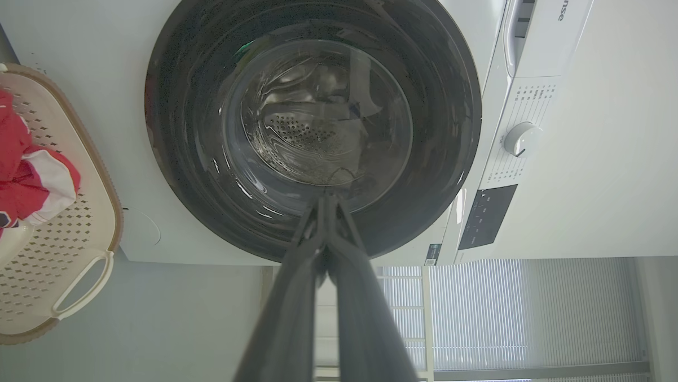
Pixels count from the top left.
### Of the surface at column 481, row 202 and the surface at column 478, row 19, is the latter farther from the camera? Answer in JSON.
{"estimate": false}

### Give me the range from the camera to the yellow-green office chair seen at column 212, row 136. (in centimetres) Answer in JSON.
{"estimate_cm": null}

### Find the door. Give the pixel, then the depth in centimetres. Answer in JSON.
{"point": [193, 174], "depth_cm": 44.6}

